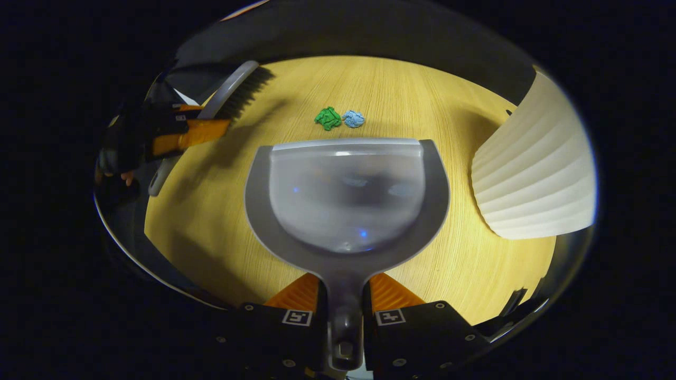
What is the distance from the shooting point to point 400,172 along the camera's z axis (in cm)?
16.6

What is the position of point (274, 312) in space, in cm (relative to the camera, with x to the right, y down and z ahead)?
(-3.4, 7.0, 6.2)

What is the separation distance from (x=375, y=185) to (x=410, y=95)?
0.23 m

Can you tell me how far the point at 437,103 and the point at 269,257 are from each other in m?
0.39

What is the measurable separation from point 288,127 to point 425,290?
1.022 feet

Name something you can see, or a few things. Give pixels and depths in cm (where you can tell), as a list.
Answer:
- white ribbed garbage bin [533, 174]
- dustpan [346, 195]: 16.9 cm

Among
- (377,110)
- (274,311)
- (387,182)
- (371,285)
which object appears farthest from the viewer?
(377,110)

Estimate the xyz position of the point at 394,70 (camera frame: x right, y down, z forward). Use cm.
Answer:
(12.6, -31.9, 27.1)

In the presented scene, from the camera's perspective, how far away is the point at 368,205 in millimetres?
164

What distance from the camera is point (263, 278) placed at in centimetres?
16.5

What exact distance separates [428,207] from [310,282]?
0.13 metres

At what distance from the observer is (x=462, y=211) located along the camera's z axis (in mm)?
177

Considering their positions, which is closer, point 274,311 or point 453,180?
point 274,311

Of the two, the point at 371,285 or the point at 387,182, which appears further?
the point at 387,182

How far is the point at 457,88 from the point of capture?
0.834ft

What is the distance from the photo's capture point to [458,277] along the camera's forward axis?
0.15 m

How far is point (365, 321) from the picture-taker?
6.5 centimetres

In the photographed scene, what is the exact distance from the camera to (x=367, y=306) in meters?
0.08
